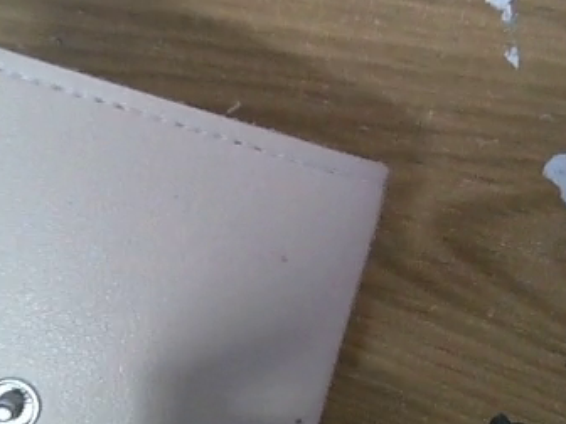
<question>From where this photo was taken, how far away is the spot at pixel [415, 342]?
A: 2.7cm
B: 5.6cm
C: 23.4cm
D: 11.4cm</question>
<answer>D: 11.4cm</answer>
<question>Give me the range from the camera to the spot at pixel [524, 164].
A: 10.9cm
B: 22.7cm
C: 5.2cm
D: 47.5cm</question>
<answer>A: 10.9cm</answer>
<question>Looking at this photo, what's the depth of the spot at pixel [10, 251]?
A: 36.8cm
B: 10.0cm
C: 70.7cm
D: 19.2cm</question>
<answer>B: 10.0cm</answer>
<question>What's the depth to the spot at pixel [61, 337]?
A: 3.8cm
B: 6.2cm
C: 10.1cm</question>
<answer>C: 10.1cm</answer>
